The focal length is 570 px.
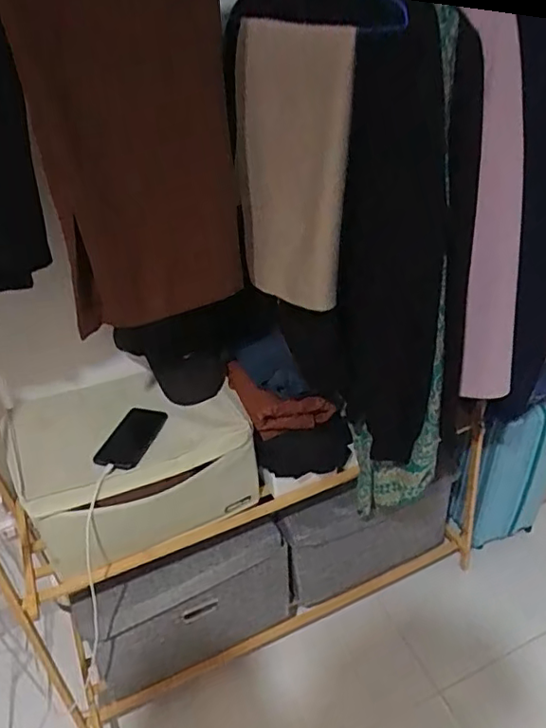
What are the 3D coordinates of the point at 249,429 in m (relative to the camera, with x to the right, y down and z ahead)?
(-0.043, 0.122, 1.048)

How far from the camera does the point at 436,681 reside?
1332 millimetres

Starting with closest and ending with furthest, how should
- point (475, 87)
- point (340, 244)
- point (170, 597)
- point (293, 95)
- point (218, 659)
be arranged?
point (475, 87) → point (293, 95) → point (340, 244) → point (170, 597) → point (218, 659)

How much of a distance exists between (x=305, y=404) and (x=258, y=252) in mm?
300

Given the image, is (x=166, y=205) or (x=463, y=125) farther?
(x=166, y=205)

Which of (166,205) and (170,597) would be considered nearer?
(166,205)

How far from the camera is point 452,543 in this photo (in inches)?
59.16

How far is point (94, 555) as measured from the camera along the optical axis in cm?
101.4

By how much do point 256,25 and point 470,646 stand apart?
1.396 metres

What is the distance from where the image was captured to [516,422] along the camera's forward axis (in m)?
1.284

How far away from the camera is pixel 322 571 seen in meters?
1.332

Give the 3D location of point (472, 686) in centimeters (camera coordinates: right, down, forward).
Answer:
(46.4, 75.1, 132.0)

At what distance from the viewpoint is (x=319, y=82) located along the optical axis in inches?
30.66

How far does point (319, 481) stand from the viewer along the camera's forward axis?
117.2cm

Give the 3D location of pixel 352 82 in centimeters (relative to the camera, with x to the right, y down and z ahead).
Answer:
(10.5, -37.2, 75.2)

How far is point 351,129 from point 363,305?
0.983 ft

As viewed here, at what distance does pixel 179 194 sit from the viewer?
939mm

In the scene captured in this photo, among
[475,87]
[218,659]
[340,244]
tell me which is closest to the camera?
[475,87]

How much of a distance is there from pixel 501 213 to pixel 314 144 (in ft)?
0.937

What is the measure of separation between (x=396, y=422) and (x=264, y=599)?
496 millimetres

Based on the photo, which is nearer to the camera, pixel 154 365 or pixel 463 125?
pixel 463 125

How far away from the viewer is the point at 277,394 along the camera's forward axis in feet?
3.560

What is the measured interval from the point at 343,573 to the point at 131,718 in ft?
1.935
